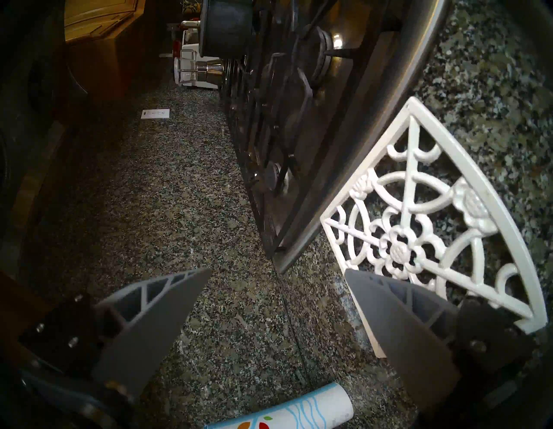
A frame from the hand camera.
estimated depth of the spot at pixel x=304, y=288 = 381 millimetres.
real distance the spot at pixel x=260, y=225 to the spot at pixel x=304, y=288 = 182 millimetres.
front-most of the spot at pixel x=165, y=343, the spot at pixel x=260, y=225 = The spot at pixel x=165, y=343.
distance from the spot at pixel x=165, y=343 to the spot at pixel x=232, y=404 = 402 millimetres.
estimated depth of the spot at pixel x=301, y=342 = 412 millimetres.
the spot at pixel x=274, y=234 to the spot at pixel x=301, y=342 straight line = 229 millimetres.
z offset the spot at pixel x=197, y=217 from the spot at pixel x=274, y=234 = 138 millimetres.
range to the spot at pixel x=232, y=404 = 341 millimetres.
